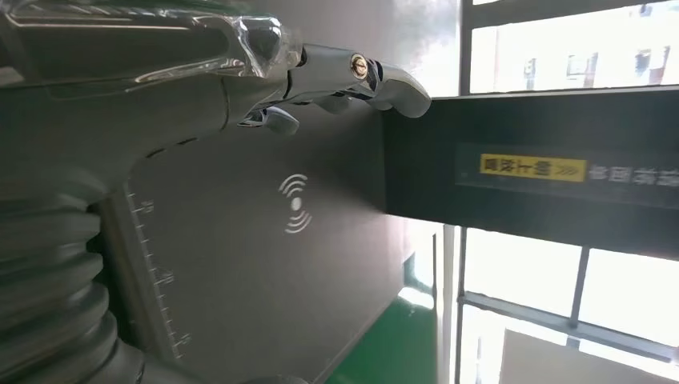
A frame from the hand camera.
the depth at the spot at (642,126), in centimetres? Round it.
32 centimetres
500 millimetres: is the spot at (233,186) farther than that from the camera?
no
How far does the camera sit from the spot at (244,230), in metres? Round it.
0.30 metres
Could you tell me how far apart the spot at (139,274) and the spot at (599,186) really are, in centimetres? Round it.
42 centimetres
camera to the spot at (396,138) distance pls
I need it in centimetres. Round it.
48 centimetres
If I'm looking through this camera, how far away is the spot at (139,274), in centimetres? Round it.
23 centimetres
